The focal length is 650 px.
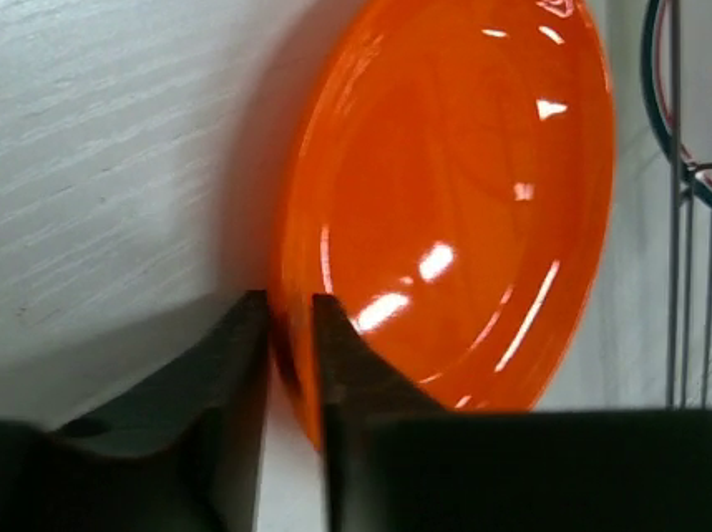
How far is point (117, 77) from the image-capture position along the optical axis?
0.113m

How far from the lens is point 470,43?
0.570 ft

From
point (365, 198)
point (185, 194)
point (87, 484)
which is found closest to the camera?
point (87, 484)

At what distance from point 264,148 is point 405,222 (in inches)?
1.94

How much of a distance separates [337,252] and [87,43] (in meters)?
0.075

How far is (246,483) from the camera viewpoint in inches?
4.18

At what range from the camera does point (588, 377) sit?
301mm

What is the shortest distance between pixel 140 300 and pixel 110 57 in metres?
0.047

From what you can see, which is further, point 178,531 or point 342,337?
point 342,337

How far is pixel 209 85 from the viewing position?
0.417 ft

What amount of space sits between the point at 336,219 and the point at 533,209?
3.43 inches

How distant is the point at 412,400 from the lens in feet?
0.281

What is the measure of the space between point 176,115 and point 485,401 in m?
0.140

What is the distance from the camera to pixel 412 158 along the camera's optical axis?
0.169m

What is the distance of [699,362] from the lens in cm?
41.5

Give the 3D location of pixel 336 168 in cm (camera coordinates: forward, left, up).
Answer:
(15.1, 0.5, 2.3)

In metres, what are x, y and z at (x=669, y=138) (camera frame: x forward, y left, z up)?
(0.255, -0.120, 0.049)

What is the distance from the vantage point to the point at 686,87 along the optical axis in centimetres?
24.6

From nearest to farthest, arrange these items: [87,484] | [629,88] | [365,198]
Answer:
1. [87,484]
2. [365,198]
3. [629,88]

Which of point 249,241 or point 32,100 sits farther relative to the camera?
point 249,241

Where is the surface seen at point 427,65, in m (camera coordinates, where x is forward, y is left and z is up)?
(0.164, -0.018, 0.051)

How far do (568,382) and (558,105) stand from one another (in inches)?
5.15

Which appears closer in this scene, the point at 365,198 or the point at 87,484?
the point at 87,484
